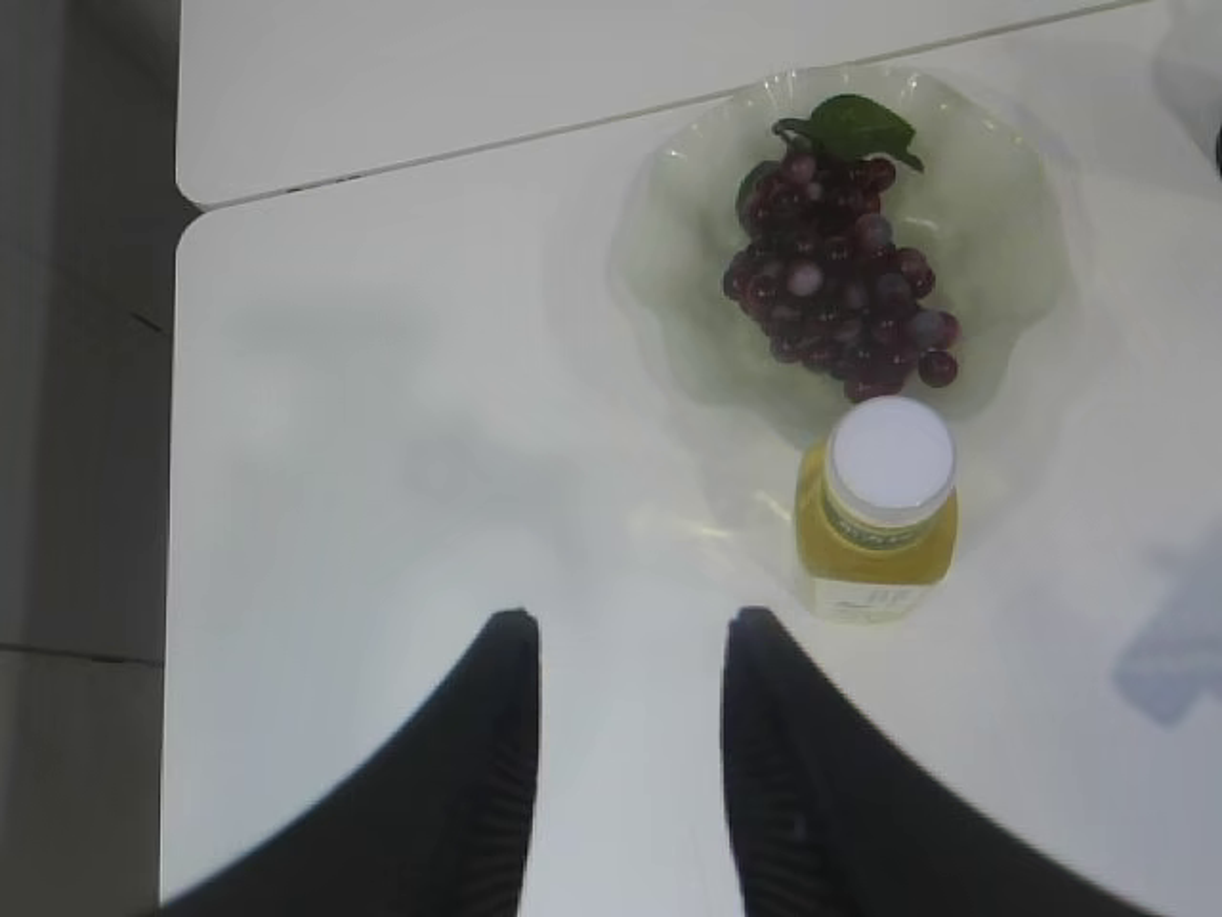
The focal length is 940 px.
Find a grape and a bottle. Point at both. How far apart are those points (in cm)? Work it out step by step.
Grape: at (940, 367), depth ≈ 46.8 cm
Bottle: at (875, 514), depth ≈ 30.1 cm
Difference across the image ≈ 9.7 cm
Depth difference = 46.8 - 30.1 = 16.7 cm
Straight-line distance = sqrt(difference across the image^2 + depth difference^2) = sqrt(9.7^2 + 16.7^2) = 19.3 cm
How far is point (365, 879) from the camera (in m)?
0.065
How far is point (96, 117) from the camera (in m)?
1.197
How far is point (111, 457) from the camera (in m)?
1.094
